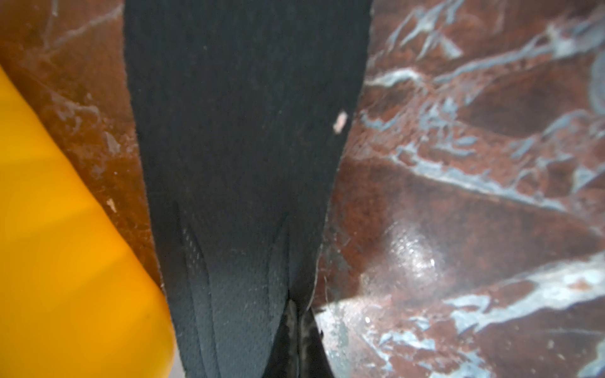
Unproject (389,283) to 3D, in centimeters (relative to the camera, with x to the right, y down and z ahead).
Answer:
(3.9, 3.6, 8.7)

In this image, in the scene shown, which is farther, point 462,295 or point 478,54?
point 462,295

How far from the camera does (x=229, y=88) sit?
6.7 cm

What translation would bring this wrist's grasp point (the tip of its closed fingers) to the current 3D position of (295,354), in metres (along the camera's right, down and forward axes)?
(-0.001, -0.003, -0.028)

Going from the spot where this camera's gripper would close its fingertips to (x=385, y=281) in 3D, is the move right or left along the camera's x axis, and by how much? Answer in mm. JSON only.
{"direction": "right", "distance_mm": 36}

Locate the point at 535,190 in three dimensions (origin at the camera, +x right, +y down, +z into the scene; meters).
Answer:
(0.076, 0.000, 0.067)

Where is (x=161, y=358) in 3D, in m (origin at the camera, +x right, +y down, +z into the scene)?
(-0.059, 0.070, 0.094)

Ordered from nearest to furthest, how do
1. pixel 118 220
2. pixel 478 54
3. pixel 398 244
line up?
pixel 478 54 < pixel 398 244 < pixel 118 220

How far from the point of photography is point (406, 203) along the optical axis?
0.076 meters

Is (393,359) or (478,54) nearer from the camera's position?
(478,54)

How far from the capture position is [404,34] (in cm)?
6.2

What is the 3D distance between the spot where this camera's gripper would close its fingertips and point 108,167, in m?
0.104

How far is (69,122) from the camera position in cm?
9.3

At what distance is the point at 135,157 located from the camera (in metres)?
0.092

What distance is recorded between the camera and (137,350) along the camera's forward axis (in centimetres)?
8.4

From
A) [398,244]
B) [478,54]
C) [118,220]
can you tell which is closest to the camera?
[478,54]

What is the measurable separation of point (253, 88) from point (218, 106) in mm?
13

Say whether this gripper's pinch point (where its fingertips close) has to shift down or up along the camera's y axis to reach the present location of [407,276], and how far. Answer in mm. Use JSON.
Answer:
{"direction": "up", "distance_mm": 19}

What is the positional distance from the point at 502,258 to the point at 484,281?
0.010 m

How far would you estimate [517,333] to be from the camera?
83 millimetres

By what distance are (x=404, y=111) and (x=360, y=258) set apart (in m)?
0.053

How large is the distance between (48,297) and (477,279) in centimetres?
14.8

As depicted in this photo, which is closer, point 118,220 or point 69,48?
point 69,48

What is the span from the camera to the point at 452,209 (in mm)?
74

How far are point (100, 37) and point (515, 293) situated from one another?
0.177 metres

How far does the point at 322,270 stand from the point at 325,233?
0.054 feet

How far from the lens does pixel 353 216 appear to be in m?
0.081
